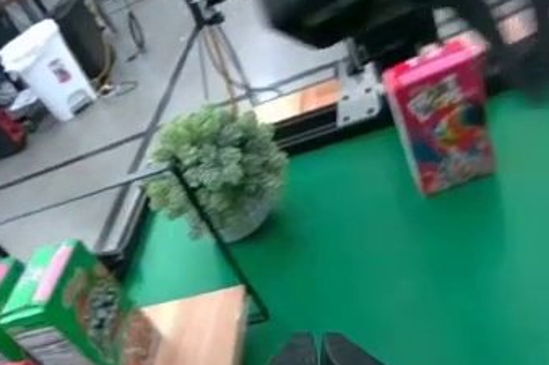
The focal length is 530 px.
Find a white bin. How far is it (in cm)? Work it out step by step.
Position in the image: (41, 65)
Edge pixels: (21, 32), (78, 111)
Span in the image = sqrt((78 - 21)**2 + (111 - 32)**2) = 97 px
Actual span ~ 63.5 cm
Depth = focal length * actual span / span in the image = 530 * 63.5 / 97 = 347.0 cm
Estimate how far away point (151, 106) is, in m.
3.289
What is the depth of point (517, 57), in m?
0.207
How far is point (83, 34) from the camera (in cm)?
383.6
